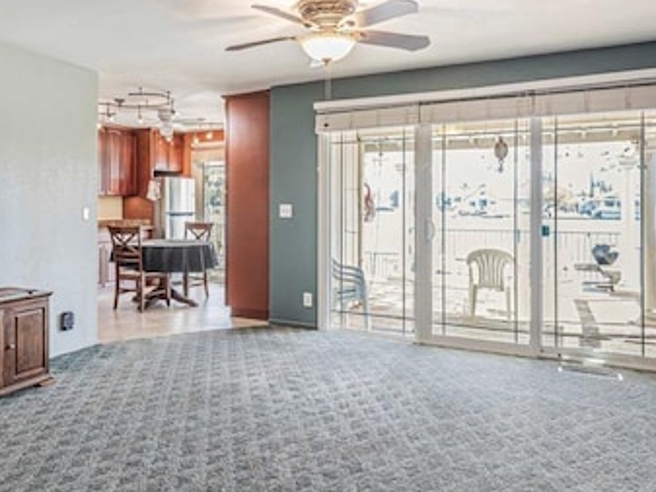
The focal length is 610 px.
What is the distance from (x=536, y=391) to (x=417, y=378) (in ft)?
2.53

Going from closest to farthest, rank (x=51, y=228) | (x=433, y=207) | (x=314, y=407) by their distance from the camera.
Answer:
(x=314, y=407)
(x=51, y=228)
(x=433, y=207)

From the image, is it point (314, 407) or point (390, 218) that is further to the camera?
point (390, 218)

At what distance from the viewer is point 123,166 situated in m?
9.30

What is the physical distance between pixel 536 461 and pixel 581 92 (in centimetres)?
307

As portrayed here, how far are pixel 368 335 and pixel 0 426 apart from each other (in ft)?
11.3

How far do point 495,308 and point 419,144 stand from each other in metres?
1.57

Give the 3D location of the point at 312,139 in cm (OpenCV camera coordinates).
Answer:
(-17, -109, 611)

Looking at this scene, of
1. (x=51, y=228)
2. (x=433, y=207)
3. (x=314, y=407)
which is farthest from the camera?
(x=433, y=207)

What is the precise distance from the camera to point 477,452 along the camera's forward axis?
3355 millimetres

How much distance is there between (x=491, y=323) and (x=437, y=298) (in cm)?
49

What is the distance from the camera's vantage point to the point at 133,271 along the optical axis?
7.27m

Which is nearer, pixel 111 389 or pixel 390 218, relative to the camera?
pixel 111 389

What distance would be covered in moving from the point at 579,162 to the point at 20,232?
4524 mm

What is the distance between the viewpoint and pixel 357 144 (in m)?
6.03

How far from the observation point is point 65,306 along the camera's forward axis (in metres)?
5.00

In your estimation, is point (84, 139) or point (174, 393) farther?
point (84, 139)

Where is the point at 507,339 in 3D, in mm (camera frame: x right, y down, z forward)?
(1477, 769, 5534)

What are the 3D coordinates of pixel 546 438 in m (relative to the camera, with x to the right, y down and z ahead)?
(1.14, 1.02, 3.60)

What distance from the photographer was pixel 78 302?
5.14 meters

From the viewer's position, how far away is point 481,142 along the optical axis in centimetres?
551

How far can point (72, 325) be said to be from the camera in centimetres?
505

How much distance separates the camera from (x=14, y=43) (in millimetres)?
4225
